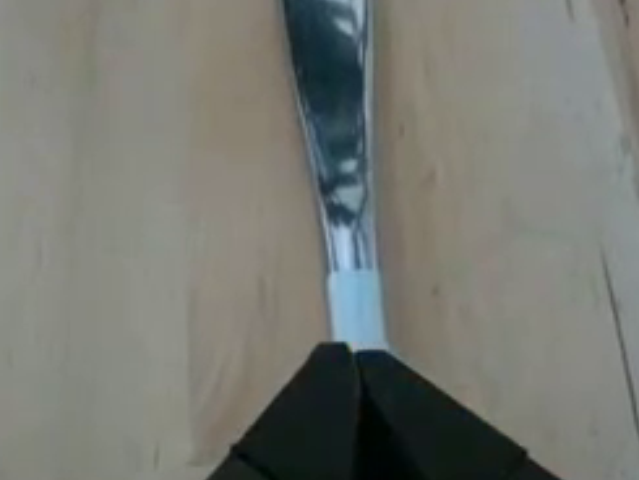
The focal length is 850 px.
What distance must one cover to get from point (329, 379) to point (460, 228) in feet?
0.239

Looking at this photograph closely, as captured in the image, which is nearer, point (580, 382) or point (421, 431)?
point (421, 431)

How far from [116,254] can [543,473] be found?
0.096 meters

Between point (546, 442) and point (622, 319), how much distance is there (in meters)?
0.028

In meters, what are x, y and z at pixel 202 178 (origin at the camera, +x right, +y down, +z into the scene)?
(-0.022, -0.011, 0.157)

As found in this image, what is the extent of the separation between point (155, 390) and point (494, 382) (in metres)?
0.059

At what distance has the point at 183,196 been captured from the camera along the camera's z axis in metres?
0.155

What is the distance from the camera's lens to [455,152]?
16.7cm

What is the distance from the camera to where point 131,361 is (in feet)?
0.469

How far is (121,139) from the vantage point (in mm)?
158

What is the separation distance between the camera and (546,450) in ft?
0.485

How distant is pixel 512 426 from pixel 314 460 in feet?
0.272

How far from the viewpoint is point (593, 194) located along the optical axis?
0.168 m

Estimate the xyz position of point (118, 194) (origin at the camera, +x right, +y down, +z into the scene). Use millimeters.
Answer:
(-37, -8, 154)

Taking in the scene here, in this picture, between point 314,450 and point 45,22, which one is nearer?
point 314,450

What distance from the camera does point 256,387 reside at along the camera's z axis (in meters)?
0.144

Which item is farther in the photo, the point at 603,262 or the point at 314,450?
the point at 603,262

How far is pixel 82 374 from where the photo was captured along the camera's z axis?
14.1cm

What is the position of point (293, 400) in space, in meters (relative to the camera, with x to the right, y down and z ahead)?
(-0.003, 0.017, 0.089)

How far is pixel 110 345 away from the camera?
14.4cm

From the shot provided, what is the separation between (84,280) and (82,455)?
0.030 m
